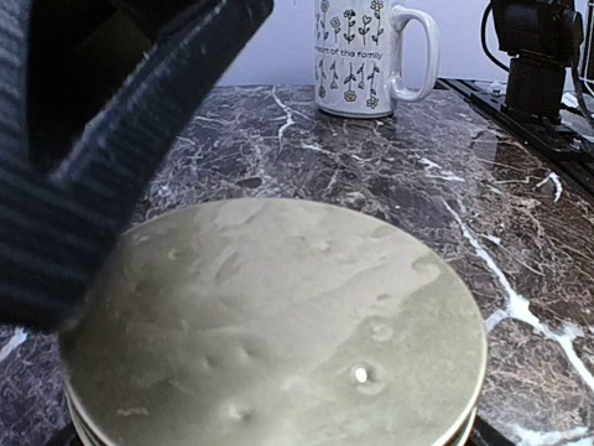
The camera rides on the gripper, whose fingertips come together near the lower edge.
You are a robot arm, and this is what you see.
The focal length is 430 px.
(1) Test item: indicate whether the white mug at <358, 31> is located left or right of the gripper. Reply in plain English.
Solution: To bring the tool in line with the white mug at <358, 31>, nudge it right.
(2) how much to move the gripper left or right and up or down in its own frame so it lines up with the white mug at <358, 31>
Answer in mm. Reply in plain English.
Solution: The sideways and vertical offset from the gripper's axis to the white mug at <358, 31> is 79mm to the right and 87mm up.
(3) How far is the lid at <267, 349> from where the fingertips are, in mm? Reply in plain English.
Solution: The distance from the fingertips to the lid at <267, 349> is 37mm.
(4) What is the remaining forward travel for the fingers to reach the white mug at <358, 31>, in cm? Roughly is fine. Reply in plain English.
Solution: Ignoring sideways offset, the white mug at <358, 31> is ahead of the fingertips along the approach axis by 32cm.
